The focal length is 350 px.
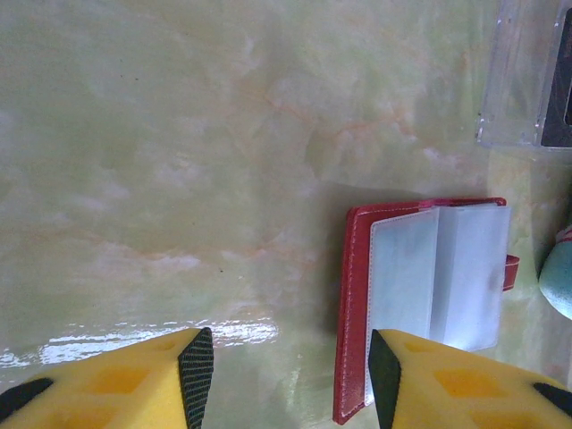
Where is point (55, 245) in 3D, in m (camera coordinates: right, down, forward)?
(-0.069, 0.009, 0.104)

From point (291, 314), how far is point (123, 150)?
0.098 meters

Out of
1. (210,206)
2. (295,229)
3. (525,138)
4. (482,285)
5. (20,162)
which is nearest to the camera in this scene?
(20,162)

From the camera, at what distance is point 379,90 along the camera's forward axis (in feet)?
0.555

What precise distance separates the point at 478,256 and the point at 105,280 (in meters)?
0.201

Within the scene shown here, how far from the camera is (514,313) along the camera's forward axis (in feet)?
0.998

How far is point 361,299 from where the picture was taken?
0.527ft

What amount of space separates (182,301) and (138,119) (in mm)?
66

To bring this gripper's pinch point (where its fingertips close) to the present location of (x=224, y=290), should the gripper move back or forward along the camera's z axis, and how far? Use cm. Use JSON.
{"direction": "forward", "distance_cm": 4.3}

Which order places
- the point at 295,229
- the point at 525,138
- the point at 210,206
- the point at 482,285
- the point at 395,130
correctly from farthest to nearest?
1. the point at 525,138
2. the point at 482,285
3. the point at 395,130
4. the point at 295,229
5. the point at 210,206

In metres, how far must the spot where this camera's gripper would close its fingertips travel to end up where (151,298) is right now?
0.055

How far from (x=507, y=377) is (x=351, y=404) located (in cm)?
12.0

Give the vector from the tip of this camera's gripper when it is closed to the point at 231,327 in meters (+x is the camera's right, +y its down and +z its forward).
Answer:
(-0.023, 0.016, 0.047)

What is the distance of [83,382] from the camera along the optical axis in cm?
6.3

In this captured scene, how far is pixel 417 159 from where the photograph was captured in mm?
194

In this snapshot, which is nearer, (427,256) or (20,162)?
(20,162)

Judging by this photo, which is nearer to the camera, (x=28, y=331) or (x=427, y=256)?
(x=28, y=331)

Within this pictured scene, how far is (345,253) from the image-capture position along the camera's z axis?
0.499 feet

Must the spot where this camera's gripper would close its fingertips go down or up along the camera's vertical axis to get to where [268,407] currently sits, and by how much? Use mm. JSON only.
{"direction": "down", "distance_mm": 59}

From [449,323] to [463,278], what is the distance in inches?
1.11

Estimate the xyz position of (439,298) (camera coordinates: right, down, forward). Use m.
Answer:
(0.089, 0.049, 0.204)

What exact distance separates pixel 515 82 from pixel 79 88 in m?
0.268

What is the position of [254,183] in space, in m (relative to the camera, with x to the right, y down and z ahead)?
(-0.012, -0.012, 0.138)

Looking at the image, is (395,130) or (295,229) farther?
(395,130)

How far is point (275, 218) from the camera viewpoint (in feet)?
0.482

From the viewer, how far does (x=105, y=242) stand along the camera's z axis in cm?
11.1

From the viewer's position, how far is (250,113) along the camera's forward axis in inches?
5.23
